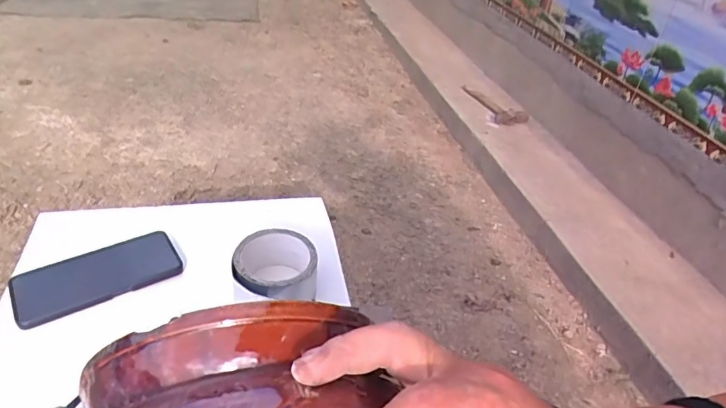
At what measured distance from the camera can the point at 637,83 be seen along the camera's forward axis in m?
1.18

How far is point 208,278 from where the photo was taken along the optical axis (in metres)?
0.58

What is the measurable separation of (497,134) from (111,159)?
3.759ft

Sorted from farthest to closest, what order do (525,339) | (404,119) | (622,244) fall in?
(404,119) → (622,244) → (525,339)

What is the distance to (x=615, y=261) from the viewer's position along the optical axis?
1.10 m

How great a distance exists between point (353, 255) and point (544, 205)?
51.2cm

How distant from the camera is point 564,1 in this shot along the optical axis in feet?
4.51

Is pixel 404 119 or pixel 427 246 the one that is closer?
pixel 427 246

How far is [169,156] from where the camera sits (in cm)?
142.7

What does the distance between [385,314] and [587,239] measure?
1.676 ft

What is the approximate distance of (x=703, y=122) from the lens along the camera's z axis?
3.358 feet

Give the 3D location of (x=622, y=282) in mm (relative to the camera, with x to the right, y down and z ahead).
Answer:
(549, 166, 1042)

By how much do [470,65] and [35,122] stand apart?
156.3 centimetres

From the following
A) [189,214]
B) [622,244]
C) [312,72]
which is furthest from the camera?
[312,72]

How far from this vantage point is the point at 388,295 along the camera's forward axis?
1060mm

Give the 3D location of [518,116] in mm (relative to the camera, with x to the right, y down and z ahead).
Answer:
(499, -282, 1583)

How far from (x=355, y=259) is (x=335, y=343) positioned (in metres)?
0.91

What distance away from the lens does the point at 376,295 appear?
1058 millimetres

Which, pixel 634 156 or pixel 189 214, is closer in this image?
pixel 189 214

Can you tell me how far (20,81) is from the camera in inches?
66.48

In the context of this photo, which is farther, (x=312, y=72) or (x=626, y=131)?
(x=312, y=72)

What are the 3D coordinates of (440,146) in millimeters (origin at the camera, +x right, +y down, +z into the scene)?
(252, -188, 1606)

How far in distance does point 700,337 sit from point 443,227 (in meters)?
0.58
